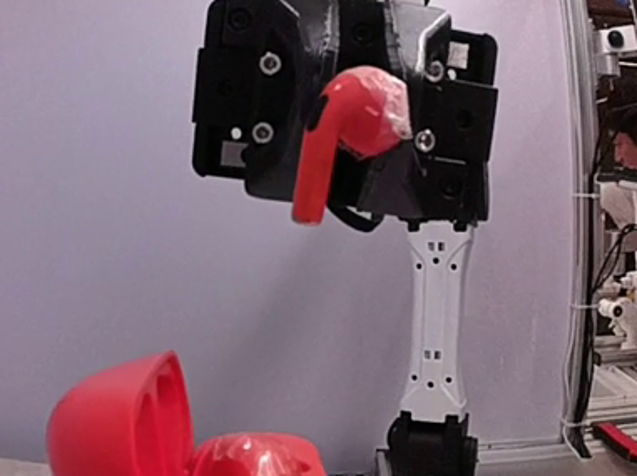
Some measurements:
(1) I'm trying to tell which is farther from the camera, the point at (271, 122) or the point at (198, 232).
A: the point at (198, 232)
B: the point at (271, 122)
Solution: A
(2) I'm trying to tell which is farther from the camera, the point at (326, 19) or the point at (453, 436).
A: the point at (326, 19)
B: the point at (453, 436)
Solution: B
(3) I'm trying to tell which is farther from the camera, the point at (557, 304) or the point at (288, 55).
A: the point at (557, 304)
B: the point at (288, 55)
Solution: A
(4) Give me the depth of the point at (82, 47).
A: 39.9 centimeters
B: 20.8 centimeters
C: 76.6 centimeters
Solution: C
